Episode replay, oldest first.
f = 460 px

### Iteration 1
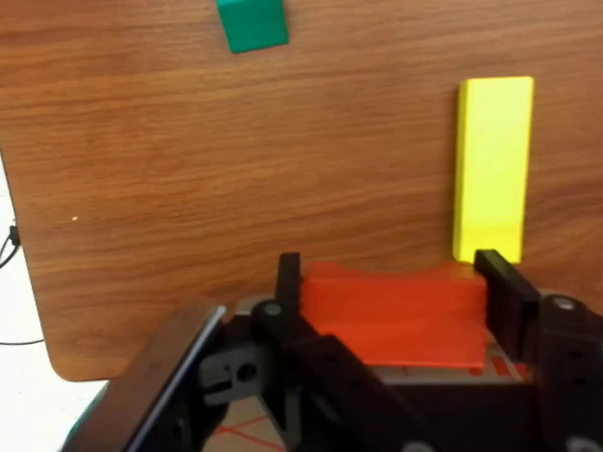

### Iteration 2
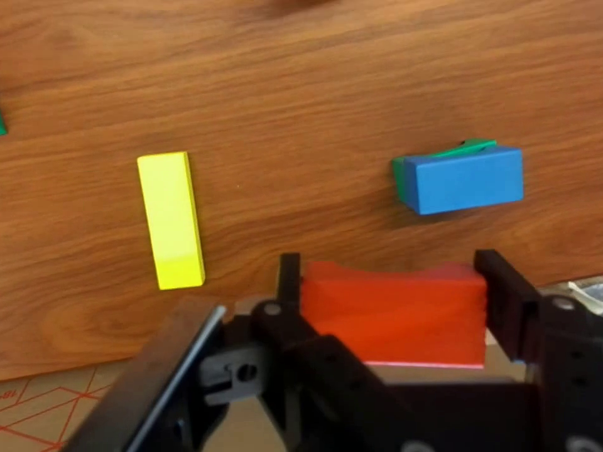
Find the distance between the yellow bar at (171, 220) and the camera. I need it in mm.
304
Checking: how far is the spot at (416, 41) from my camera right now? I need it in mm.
300
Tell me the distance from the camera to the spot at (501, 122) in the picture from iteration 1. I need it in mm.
215
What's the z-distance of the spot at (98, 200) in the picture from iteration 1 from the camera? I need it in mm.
257
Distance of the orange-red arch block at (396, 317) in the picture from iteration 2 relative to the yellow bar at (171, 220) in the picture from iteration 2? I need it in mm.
193
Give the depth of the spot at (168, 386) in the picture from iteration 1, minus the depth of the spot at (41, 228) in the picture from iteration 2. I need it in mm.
-231
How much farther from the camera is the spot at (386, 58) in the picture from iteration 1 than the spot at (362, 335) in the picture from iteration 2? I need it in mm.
75
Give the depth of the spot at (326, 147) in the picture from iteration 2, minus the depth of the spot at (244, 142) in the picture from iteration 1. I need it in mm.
70
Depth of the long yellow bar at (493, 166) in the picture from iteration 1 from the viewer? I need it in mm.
219
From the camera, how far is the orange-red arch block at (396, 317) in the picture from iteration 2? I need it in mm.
155
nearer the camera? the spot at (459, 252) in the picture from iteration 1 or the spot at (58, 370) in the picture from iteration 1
spot at (459, 252) in the picture from iteration 1
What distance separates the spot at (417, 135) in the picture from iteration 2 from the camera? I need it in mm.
315
